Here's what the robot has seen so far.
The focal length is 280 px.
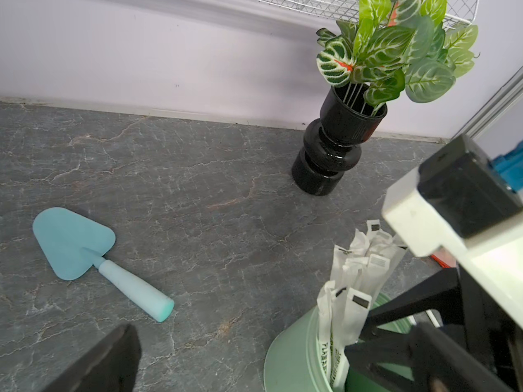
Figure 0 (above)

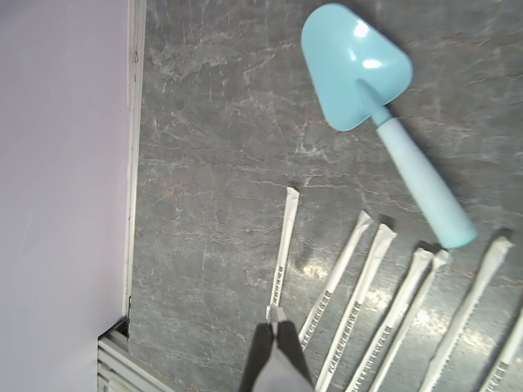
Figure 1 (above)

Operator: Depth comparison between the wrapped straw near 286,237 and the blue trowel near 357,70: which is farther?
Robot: The wrapped straw
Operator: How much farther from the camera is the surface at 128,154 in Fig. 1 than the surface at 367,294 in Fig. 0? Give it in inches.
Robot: 8.3 inches
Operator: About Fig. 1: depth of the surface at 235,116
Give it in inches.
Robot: 11.4 inches
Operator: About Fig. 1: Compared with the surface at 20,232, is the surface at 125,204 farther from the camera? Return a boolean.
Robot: True
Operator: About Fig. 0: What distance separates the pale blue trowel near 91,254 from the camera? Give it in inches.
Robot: 14.1 inches
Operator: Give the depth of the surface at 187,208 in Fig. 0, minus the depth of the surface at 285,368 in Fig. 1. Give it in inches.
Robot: 14.3 inches
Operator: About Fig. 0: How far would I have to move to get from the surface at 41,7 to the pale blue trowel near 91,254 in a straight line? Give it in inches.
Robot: 13.6 inches
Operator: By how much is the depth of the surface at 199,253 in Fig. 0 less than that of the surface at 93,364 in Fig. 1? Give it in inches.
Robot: 4.2 inches
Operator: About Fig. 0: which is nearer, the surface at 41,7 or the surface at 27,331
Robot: The surface at 27,331
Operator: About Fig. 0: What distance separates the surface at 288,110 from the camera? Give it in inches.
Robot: 24.1 inches
